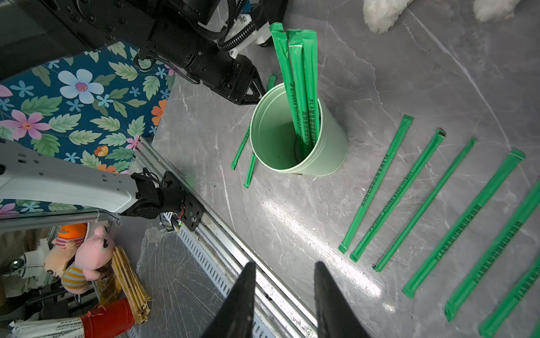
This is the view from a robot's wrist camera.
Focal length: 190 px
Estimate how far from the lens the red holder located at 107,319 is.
54.9 centimetres
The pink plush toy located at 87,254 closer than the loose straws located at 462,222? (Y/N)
N
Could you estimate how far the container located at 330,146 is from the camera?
25.2 centimetres
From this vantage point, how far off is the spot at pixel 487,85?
26.3 centimetres
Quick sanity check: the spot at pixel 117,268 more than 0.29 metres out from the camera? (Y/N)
Y
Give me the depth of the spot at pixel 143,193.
42.8 centimetres
